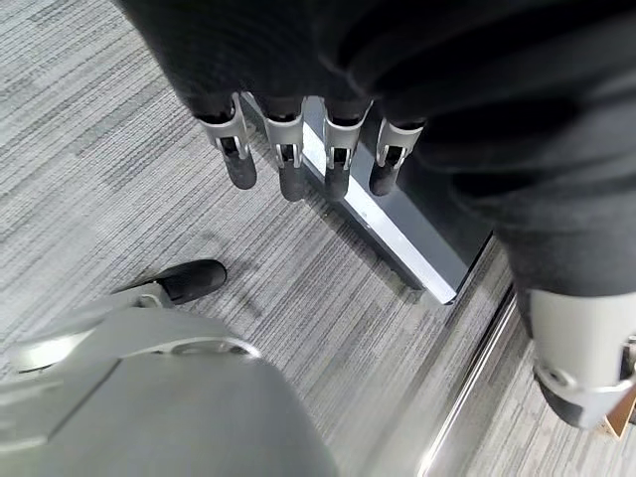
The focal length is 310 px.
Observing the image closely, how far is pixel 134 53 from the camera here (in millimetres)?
530

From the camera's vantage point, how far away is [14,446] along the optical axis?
2.59 inches

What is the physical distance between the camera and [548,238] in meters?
0.065

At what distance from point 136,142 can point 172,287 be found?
0.255 m

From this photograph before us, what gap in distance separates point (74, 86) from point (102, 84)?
0.041m

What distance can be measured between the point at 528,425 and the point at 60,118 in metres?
1.245

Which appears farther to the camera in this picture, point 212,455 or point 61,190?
point 61,190

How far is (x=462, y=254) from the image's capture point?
58.8 cm

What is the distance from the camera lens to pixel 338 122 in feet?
0.436

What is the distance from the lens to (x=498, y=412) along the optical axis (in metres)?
0.810

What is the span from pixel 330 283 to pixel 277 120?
1.740 feet

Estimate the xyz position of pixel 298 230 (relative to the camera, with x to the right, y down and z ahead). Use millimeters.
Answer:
(-52, -53, 618)

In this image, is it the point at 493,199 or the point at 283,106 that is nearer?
the point at 493,199

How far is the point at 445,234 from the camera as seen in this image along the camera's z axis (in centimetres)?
57.6

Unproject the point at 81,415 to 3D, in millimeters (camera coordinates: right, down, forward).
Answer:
(-61, 40, 78)

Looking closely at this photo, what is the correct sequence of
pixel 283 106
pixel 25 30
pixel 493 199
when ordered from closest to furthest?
pixel 493 199, pixel 283 106, pixel 25 30

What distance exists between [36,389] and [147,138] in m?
0.547

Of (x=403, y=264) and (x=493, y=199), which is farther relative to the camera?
(x=403, y=264)

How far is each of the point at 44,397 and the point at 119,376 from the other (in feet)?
0.060

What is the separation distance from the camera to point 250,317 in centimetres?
58.3

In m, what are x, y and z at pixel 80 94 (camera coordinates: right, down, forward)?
(-0.393, -0.261, 0.501)

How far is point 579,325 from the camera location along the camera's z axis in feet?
0.251

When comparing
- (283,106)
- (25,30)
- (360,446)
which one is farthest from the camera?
(360,446)
